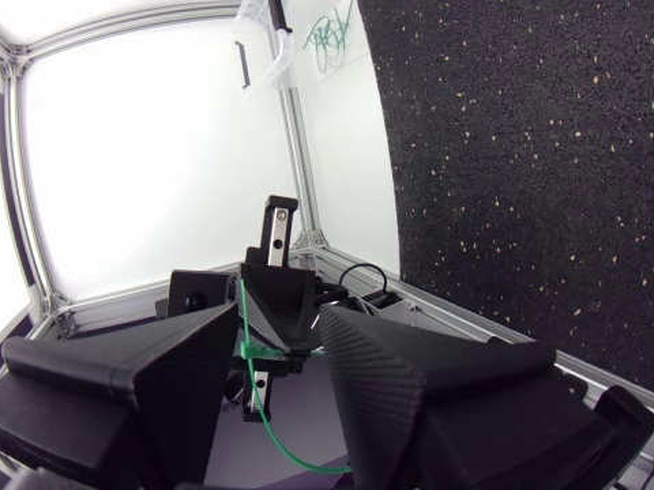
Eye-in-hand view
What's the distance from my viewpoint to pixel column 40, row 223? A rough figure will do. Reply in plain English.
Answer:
The camera is 53 centimetres from pixel column 40, row 223.
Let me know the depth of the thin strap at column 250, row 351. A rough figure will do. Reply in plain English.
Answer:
Roughly 12 centimetres from the viewpoint.
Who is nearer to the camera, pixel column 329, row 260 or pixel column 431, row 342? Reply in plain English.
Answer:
I'd say pixel column 431, row 342.
